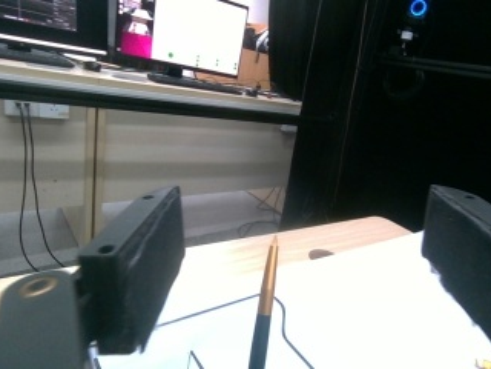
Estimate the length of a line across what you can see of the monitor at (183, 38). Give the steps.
Real span ≈ 63.1 cm
Edge pixels: (115, 38), (243, 38)
Span in pixels = 243 − 115 = 128 px
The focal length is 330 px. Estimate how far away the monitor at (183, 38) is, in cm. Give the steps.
Distance = focal length × real span ÷ span in pixels = 330 × 63.1 ÷ 128 = 162.7 cm
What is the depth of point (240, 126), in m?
1.697
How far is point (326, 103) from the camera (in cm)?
143.8
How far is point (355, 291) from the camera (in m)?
0.377
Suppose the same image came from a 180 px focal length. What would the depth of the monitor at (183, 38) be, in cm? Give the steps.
Distance = focal length × real span ÷ span in pixels = 180 × 63.1 ÷ 128 = 88.7 cm
